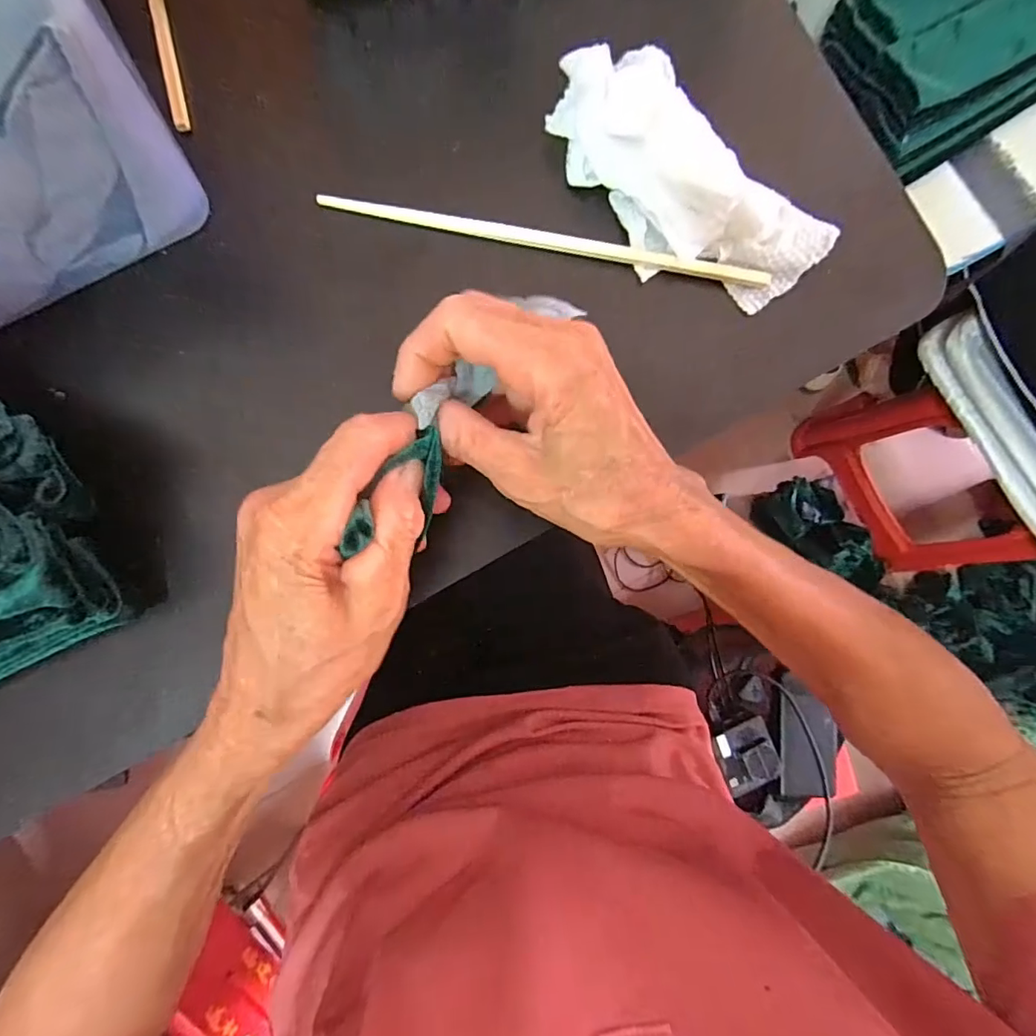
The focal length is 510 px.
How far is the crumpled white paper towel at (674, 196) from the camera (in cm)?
26.3
